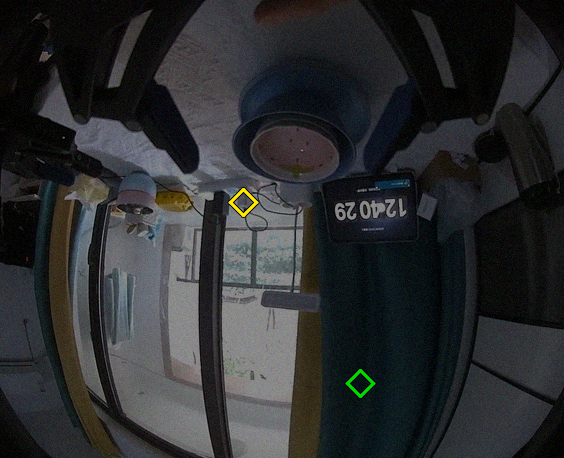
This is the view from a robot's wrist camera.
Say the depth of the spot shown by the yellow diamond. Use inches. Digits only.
23.0
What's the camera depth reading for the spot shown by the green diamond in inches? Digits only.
18.2
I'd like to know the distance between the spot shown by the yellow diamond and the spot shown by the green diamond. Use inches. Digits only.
24.0
